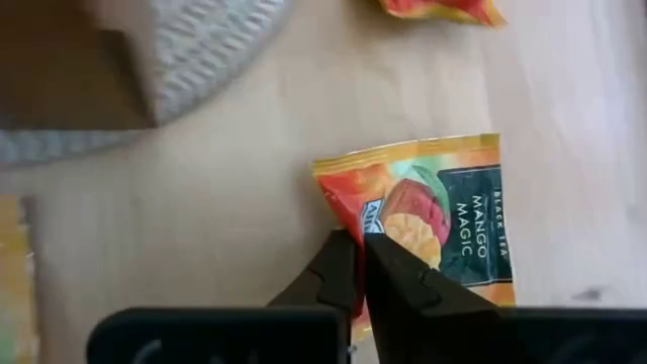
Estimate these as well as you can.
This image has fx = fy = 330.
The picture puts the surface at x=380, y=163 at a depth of 0.115 metres.
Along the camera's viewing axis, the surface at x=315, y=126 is 0.108 metres out.
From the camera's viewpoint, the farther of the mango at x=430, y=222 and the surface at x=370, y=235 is the mango at x=430, y=222.
